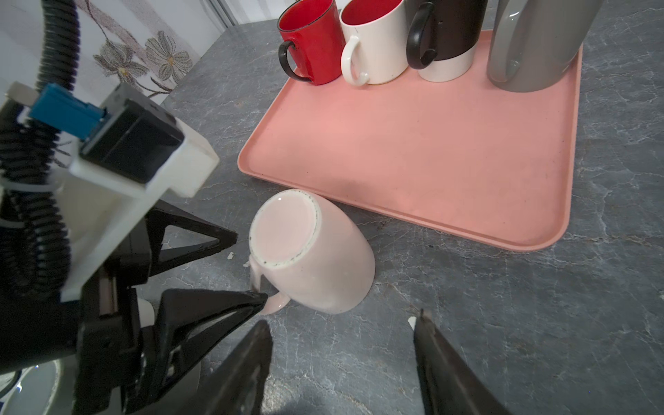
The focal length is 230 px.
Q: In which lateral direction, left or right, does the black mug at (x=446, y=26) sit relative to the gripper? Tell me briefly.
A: The black mug at (x=446, y=26) lies to the gripper's right.
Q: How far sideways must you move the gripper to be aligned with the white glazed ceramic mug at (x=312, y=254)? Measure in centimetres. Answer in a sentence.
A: The left-right offset of the white glazed ceramic mug at (x=312, y=254) with respect to the end effector is 1.6 centimetres to the left.
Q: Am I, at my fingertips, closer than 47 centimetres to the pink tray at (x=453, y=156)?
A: yes
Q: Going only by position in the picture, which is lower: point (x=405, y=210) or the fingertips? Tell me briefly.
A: The fingertips are lower in the picture.
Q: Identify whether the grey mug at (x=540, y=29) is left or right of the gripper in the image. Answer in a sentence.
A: In this image, the grey mug at (x=540, y=29) sits on the gripper's right.
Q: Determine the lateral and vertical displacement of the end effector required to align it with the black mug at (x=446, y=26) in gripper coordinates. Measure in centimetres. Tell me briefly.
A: Move 11.1 centimetres to the right and 12.8 centimetres up.
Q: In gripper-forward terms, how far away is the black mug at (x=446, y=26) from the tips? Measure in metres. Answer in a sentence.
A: The forward offset of the black mug at (x=446, y=26) from the gripper's fingertips along the approach axis is 0.227 metres.
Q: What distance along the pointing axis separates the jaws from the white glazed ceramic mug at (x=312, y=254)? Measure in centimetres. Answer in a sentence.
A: The remaining forward travel before the fingers are even with the white glazed ceramic mug at (x=312, y=254) is 5.3 centimetres.
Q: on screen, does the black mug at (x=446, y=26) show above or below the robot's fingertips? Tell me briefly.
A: The black mug at (x=446, y=26) appears above the robot's fingertips in the frame.
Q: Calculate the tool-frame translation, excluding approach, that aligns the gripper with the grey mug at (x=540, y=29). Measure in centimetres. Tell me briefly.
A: Go 17.6 centimetres to the right and 12.0 centimetres up.
